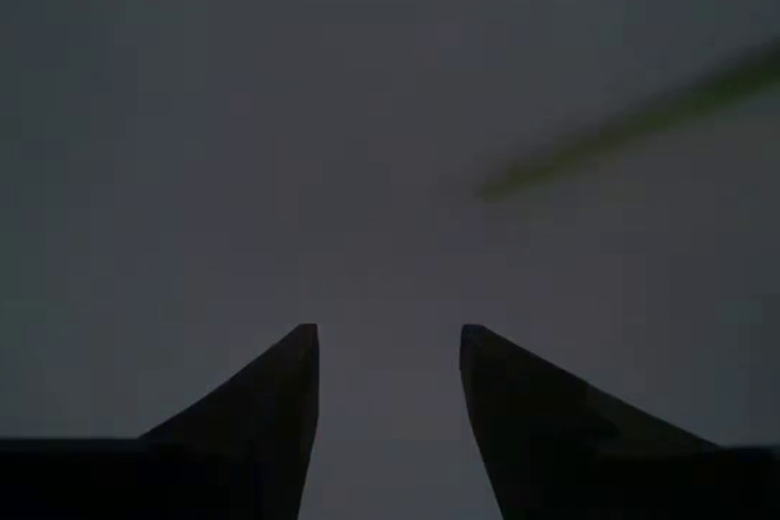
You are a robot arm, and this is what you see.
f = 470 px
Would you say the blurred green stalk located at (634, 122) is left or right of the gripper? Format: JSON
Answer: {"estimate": "right"}
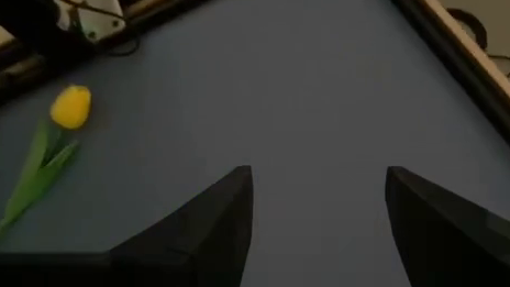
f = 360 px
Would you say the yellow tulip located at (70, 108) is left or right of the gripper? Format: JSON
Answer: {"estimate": "left"}
